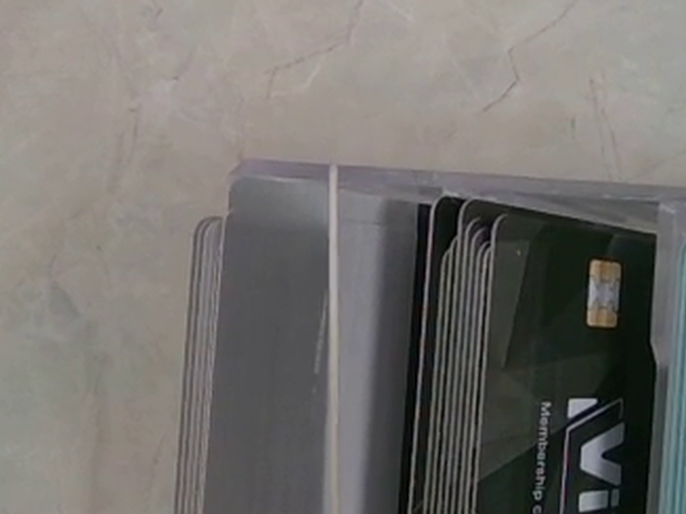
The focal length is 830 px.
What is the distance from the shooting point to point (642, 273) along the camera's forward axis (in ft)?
0.46

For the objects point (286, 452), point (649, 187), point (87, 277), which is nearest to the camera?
point (286, 452)

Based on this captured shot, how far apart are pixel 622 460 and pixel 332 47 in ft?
0.37

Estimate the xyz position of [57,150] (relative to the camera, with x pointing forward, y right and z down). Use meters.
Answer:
(0.209, -0.072, -0.027)

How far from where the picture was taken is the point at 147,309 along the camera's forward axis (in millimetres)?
200

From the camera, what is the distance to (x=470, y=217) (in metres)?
0.12

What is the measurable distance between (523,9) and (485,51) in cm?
1.2

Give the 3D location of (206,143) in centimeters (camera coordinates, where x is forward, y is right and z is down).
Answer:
(20.0, -3.3, -2.7)

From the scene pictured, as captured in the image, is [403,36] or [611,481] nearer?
[611,481]

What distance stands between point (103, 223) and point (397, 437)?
109 millimetres

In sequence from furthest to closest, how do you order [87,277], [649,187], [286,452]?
1. [87,277]
2. [649,187]
3. [286,452]

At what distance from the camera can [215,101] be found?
200mm

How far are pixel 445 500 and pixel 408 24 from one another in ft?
0.37

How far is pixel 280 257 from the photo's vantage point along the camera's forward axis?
12.2cm

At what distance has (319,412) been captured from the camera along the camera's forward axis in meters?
0.12

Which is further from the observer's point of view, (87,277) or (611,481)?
(87,277)

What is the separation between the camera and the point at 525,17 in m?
0.18

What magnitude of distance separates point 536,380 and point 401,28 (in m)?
0.10

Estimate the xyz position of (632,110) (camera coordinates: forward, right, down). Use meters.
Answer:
(0.178, 0.062, -0.031)

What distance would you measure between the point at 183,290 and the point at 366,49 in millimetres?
71

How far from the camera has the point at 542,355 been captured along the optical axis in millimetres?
127

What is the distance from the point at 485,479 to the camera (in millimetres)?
121

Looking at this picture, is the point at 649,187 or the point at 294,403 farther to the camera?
the point at 649,187
